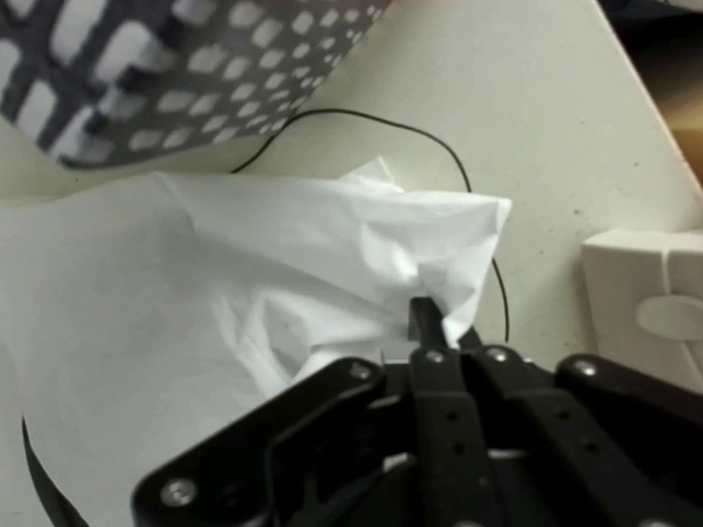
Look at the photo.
z offset the point at (x=309, y=135) from the point at (x=367, y=290) (inches): 1.1
z offset the point at (x=357, y=108) from the point at (x=465, y=293) (inches): 1.7
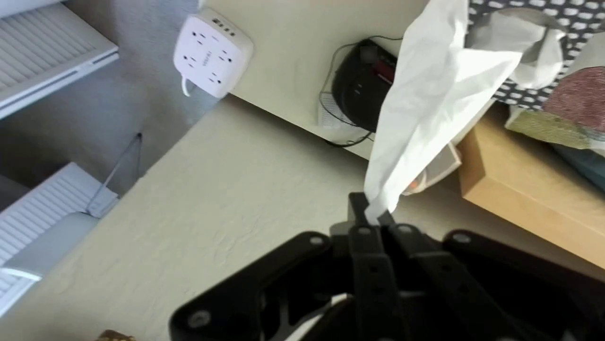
z offset the white outlet block at (x=212, y=54) from the point at (x=485, y=28) (inches): 7.4
